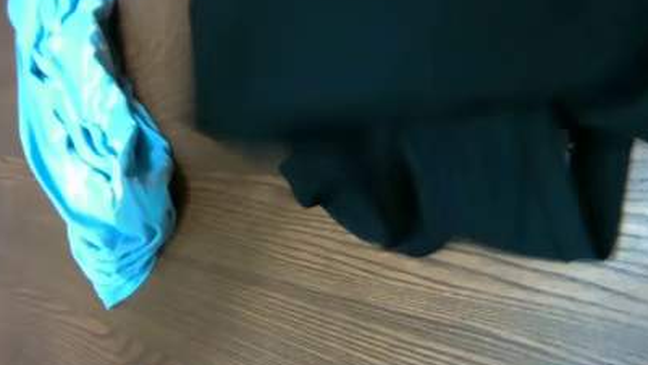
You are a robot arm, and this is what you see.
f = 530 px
**Question:** Estimate the real-world distance between the spot at (217, 289) and the spot at (170, 226). In centimeters, please. Reply in plain English.
**Answer:** I'd say 8.2 centimeters.

**Question:** Need depth of the spot at (170, 226) from the camera. In centimeters, please. Reply in plain English.
**Answer:** Around 46.8 centimeters.

**Question:** How much depth separates the spot at (524, 118) from the spot at (217, 289)? In centimeters, please. Reply in plain English.
**Answer:** 19.1 centimeters farther.

**Question:** Would the spot at (244, 352) be farther from the viewpoint than the spot at (128, 65)? True or false?
**Answer:** false

